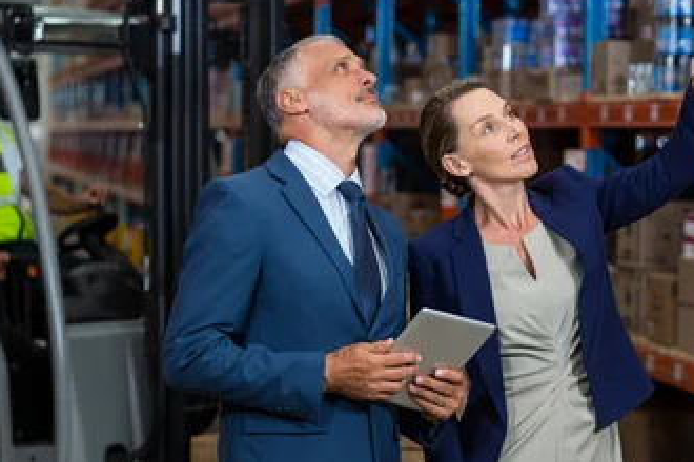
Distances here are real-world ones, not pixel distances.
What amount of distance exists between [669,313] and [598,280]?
3.03 metres

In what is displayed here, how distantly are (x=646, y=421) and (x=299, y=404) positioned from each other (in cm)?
420

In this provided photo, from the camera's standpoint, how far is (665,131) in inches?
302

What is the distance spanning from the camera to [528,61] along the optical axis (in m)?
7.91

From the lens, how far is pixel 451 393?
3252mm

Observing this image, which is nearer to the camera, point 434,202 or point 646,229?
point 646,229

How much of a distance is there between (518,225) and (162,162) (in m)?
2.59

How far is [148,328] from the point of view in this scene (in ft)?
20.0

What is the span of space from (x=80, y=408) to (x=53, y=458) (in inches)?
8.1

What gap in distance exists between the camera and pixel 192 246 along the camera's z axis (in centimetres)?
326

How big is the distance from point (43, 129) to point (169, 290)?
3361cm

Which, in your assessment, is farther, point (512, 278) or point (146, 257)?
point (146, 257)

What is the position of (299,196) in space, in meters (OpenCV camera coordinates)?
(-0.08, -0.06, 3.28)

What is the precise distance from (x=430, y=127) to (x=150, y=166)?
257 cm

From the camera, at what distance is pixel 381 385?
3151 millimetres

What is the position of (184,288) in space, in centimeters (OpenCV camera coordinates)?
(-28, 10, 324)

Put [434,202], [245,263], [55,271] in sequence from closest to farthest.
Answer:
[245,263] < [55,271] < [434,202]

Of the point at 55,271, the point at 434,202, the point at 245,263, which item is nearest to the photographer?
the point at 245,263

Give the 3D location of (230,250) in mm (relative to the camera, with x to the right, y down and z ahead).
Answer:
(-201, 34, 3190)

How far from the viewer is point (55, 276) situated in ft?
19.3

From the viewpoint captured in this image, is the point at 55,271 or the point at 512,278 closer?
the point at 512,278

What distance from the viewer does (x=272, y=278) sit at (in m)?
3.25

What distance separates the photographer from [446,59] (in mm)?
9438
